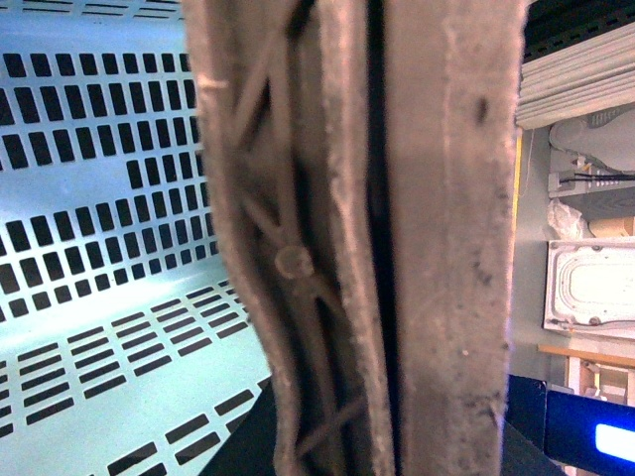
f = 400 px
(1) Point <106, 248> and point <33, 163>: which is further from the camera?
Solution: point <106, 248>
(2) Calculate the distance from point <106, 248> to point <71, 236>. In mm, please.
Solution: 24 mm
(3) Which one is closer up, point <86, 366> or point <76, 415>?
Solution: point <76, 415>
